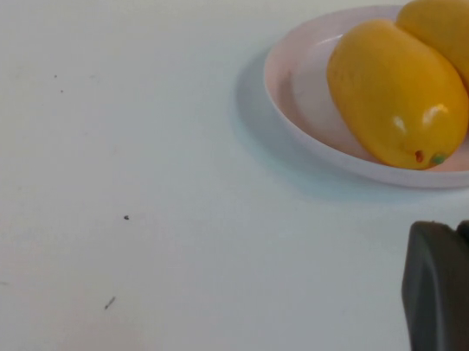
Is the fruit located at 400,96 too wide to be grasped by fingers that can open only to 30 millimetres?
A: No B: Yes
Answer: B
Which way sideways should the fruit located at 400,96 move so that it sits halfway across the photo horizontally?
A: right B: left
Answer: B
